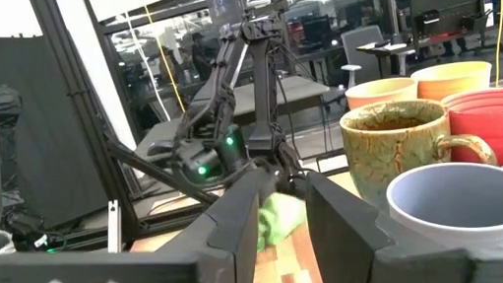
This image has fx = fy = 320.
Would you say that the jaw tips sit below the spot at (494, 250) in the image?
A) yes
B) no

B

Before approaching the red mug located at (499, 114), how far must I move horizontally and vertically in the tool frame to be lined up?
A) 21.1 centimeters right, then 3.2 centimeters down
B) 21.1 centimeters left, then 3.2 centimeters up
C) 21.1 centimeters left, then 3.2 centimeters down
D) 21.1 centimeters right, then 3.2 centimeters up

A

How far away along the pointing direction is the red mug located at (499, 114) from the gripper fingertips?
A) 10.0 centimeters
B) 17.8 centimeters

B

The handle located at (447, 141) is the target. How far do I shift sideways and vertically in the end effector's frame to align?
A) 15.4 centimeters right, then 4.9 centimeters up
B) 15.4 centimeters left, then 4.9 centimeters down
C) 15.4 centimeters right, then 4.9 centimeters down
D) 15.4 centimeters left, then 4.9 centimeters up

C

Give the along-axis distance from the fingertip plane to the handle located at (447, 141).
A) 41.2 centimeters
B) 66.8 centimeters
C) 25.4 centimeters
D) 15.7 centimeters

D

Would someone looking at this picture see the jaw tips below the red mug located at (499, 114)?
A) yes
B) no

A

